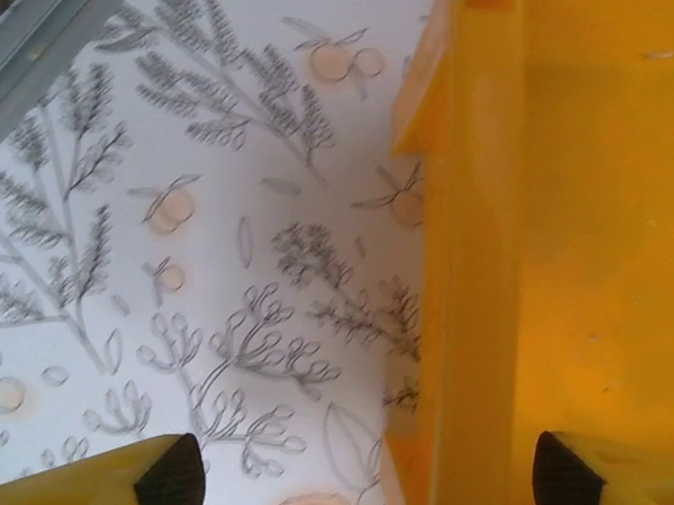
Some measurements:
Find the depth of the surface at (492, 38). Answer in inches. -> Somewhere near 2.7 in.
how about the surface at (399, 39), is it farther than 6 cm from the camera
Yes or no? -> yes
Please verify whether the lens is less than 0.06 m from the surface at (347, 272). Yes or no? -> no
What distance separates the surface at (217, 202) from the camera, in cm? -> About 14.5 cm.
